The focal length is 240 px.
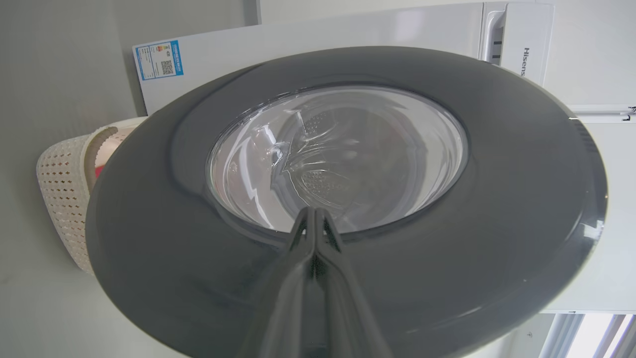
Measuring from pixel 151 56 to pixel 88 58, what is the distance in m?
0.106

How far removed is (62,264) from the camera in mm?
376

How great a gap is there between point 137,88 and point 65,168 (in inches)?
11.97

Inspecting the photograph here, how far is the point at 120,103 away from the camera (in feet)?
1.552

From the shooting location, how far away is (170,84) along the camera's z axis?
1.591 feet

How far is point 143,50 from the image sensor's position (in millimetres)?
472

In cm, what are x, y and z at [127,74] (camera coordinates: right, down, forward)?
(-40.0, -24.3, 48.4)

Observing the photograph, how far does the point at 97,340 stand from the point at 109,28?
23.42 inches

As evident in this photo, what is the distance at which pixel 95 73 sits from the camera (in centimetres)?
41.9

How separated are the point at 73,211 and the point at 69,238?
5.5 centimetres

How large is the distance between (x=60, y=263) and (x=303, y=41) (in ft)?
1.814

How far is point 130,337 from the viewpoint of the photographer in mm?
513

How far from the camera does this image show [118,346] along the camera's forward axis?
1.563ft

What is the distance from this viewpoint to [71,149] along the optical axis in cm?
28.3

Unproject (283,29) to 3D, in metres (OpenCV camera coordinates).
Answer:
(-0.066, -0.288, 0.423)

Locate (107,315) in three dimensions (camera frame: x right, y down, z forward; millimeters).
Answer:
(-422, 246, 457)

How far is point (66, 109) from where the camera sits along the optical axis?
1.229ft

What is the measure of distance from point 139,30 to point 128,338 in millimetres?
670
